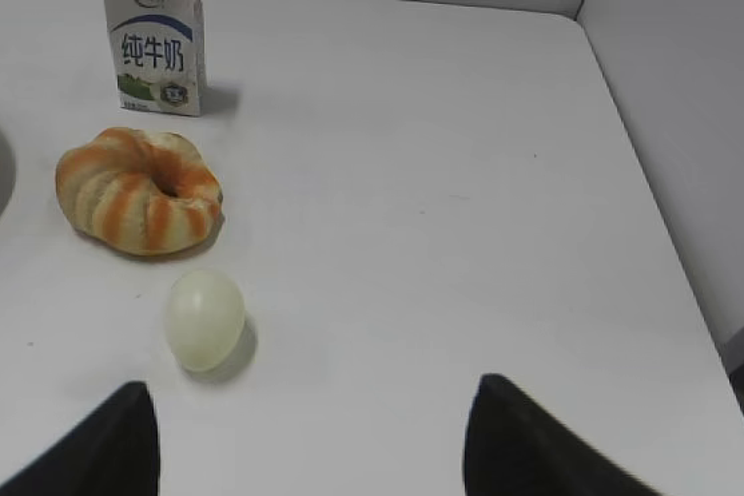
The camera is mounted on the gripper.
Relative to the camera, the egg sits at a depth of 14 inches.
